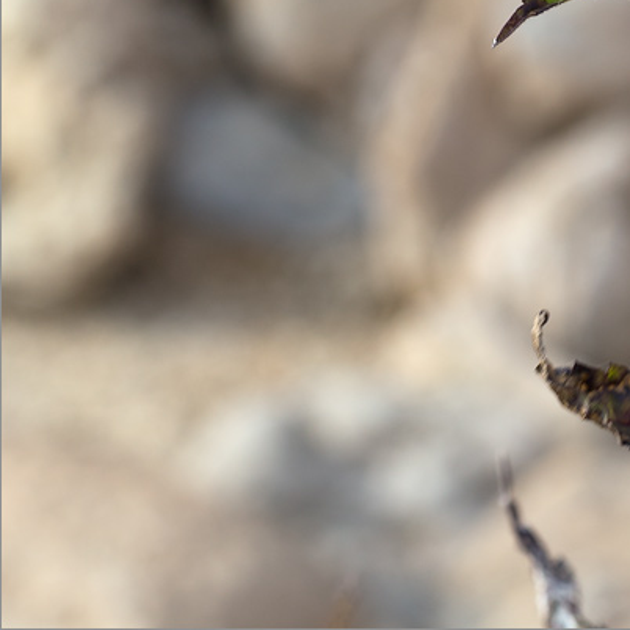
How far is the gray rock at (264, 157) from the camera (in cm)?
225.8
